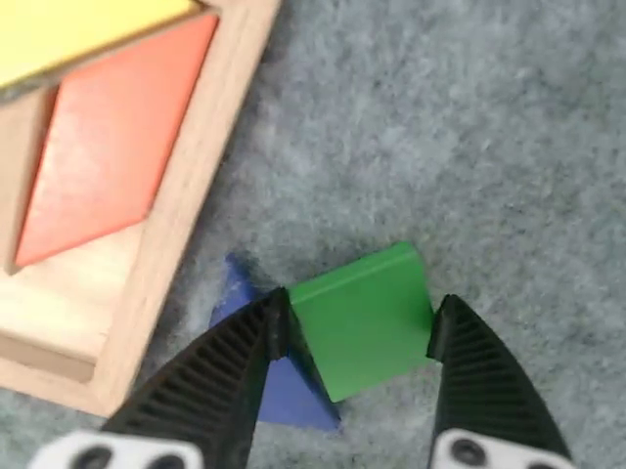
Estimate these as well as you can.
Test: the green square located at (364, 313) width greater than 2 inches? Yes or no?
no
What distance is the square wooden tray located at (79, 312) from the camera at? Round it.
~5 inches
The green square located at (364, 313) — depth? Round it.
~4 inches
